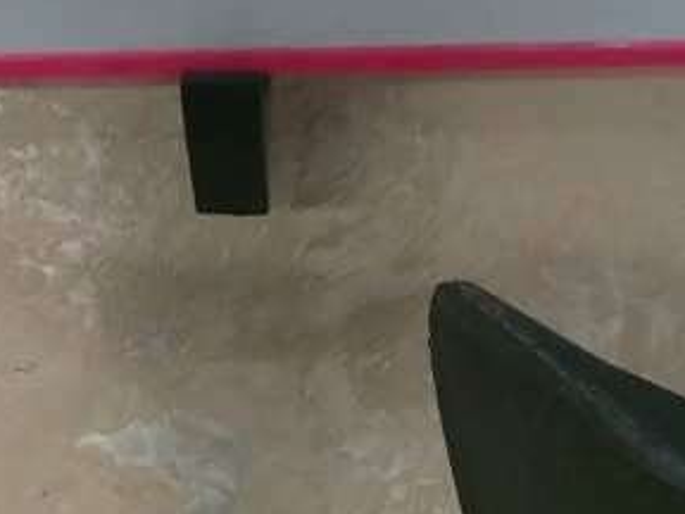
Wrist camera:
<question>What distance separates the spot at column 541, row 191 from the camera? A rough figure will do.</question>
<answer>21cm</answer>
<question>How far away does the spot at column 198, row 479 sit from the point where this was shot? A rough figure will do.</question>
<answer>20cm</answer>
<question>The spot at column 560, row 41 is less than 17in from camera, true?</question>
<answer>yes</answer>
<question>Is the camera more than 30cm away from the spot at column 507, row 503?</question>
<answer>no</answer>
